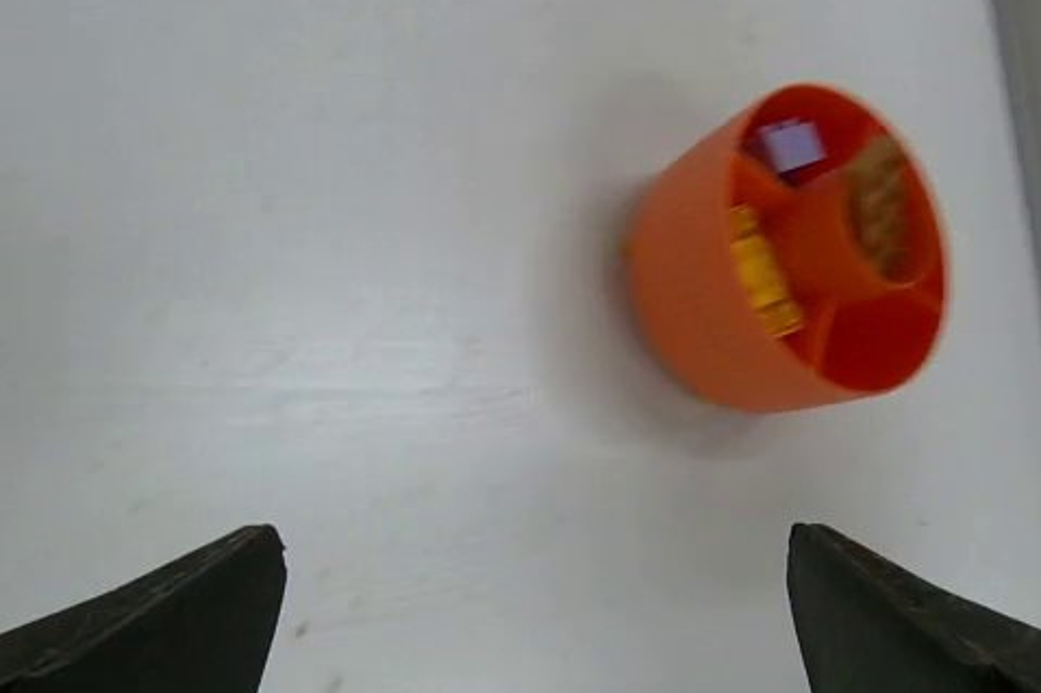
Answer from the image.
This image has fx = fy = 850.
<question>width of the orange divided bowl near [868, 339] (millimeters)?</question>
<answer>Best guess: 144 mm.</answer>
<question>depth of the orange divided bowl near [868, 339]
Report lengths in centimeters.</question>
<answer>It's 45.1 cm away.</answer>
